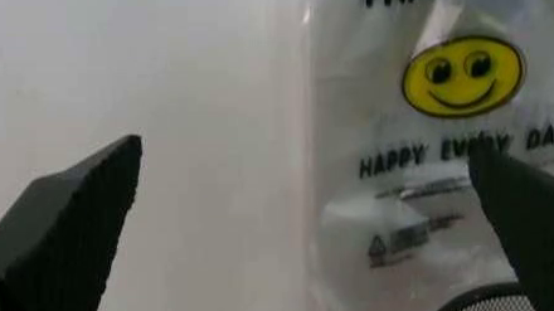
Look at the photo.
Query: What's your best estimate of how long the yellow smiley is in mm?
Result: 116 millimetres.
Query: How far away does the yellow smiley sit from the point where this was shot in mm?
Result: Around 389 millimetres.
